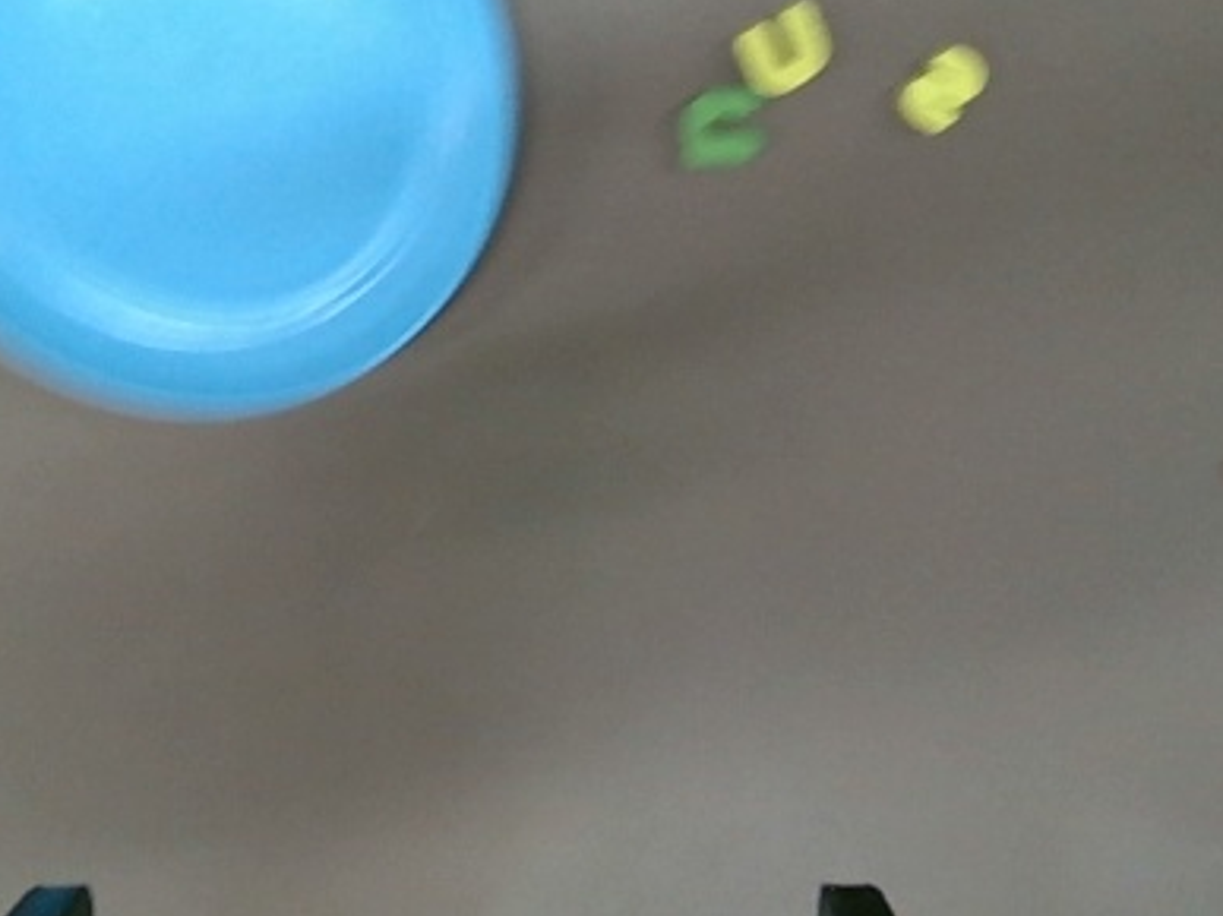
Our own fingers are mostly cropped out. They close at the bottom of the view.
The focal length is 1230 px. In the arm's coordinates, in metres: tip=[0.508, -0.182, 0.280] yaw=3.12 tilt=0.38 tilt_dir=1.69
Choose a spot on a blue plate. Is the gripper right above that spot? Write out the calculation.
Blue plate: pixel (172, 80)
Spot straight below the gripper: (455, 280)
Offset right in the image ≈ -0.085 m
Offset up in the image ≈ 0.063 m
Image right, in the arm's axes = (cos(yaw), sin(yaw)) = (cos(3.12), sin(3.12)) = (-1.000, 0.022)
Image up, in the arm's axes = (-sin(yaw), cos(yaw)) = (-0.022, -1.000)
Move = offset right × image right + offset up × image up = -0.085 × (-1.000, 0.022) + 0.063 × (-0.022, -1.000) = (0.084, -0.065) m
New position = tip + move = (0.508, -0.182) + (0.084, -0.065) = (0.592, -0.247) m
Distance to move = √(0.084² + (-0.065)²) = 0.106 m
Lined up (within 0.02 m)? 0.106 ≥ 0.02, so no
